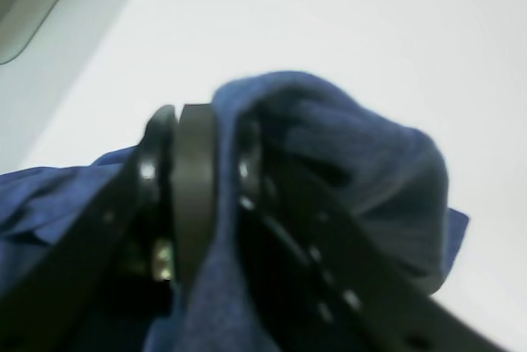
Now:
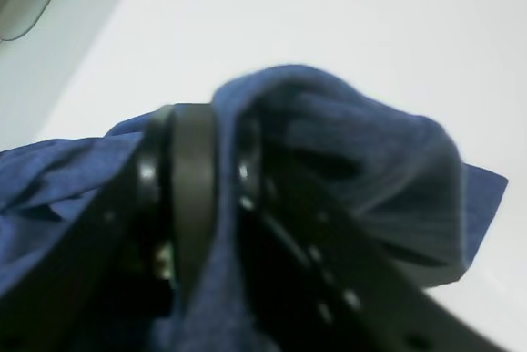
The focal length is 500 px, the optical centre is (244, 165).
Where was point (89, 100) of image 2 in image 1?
[76, 129]
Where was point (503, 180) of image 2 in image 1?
[466, 217]
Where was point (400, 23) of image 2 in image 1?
[373, 65]
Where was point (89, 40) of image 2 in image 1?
[77, 68]
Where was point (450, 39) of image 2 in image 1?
[419, 83]
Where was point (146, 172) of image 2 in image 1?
on the gripper
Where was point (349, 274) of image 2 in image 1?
on the gripper
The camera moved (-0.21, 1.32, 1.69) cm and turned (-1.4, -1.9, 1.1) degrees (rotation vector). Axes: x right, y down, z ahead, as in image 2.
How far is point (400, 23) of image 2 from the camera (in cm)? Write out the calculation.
Same point in image 1: (373, 65)
Lens distortion: small
Without the rotation = (373, 65) rotated by (1.4, 1.9, -1.1) degrees = (389, 49)
Parallax in y = 49 - 23 = 26 px
Pixels from centre = 49 - 165 = -116 px
Depth = (focal length * move down - pixels from centre * move ahead) / parallax = (500 * 1.32 - (-116) * 1.69) / 26 = (660 - (-196.04)) / 26 = 856.04 / 26 = 32.9 cm
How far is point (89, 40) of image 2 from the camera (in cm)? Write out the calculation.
Same point in image 1: (77, 68)
Lens distortion: small
Without the rotation = (77, 68) rotated by (1.4, 1.9, -1.1) degrees = (93, 59)
Parallax in y = 59 - 40 = 19 px
Pixels from centre = 59 - 165 = -106 px
Depth = (focal length * move down - pixels from centre * move ahead) / parallax = (500 * 1.32 - (-106) * 1.69) / 19 = (660 - (-179.14)) / 19 = 839.14 / 19 = 44.2 cm
